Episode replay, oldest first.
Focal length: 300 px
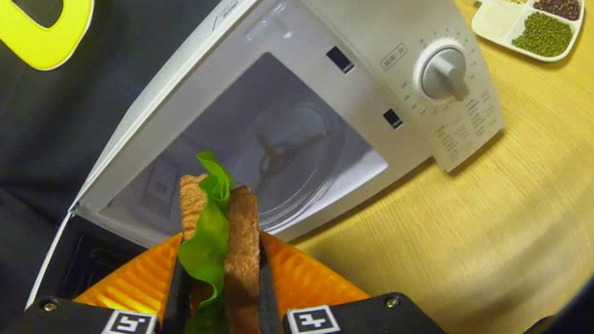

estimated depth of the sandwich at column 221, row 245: 12.3cm
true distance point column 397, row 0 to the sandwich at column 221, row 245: 17.2cm
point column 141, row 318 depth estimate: 6.5cm
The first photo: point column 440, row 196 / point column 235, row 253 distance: 22.2cm
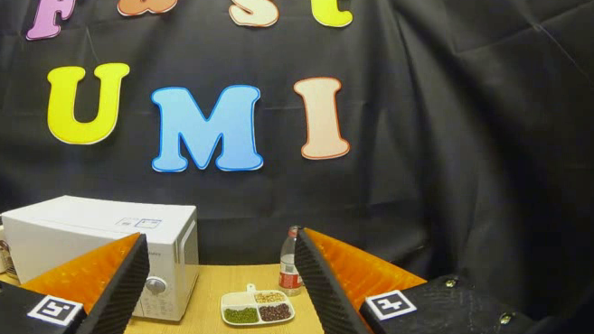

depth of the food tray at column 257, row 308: 58.8cm
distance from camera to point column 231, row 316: 54.8cm
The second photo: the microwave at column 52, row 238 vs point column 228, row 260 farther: point column 228, row 260
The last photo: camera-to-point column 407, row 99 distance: 94.6cm
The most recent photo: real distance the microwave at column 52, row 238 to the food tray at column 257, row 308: 46.7cm
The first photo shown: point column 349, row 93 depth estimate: 20.1cm
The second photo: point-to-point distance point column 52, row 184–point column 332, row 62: 109.8cm
